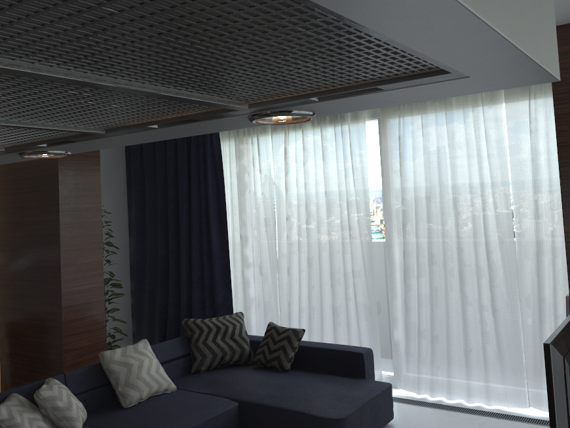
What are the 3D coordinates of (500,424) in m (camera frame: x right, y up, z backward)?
(1.61, -1.57, -4.44)

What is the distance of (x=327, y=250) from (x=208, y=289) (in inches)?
61.8

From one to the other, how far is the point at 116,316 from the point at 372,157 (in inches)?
146

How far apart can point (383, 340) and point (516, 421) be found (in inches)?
54.2

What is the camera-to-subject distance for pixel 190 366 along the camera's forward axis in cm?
523

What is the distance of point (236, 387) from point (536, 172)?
9.40 feet

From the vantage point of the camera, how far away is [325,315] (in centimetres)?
574

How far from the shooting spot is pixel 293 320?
595cm

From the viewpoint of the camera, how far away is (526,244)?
4.57m

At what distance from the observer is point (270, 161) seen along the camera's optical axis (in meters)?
6.04

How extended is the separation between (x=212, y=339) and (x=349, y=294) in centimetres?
134

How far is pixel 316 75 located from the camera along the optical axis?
33 centimetres

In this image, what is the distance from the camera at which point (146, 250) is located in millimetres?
7129

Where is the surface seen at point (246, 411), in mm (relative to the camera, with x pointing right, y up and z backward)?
(-279, -1447, -4408)

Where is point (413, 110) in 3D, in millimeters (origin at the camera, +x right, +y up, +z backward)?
(1134, 915, -5035)

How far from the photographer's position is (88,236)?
557cm

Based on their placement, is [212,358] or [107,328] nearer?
[212,358]

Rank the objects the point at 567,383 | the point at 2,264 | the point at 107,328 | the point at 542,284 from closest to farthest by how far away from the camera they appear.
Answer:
the point at 567,383 < the point at 542,284 < the point at 2,264 < the point at 107,328

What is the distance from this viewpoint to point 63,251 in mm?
5362

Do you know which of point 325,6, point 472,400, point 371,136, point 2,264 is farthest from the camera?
point 2,264

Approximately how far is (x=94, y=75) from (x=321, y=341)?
563 cm

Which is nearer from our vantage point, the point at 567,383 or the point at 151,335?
the point at 567,383

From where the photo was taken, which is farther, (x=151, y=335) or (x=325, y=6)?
(x=151, y=335)
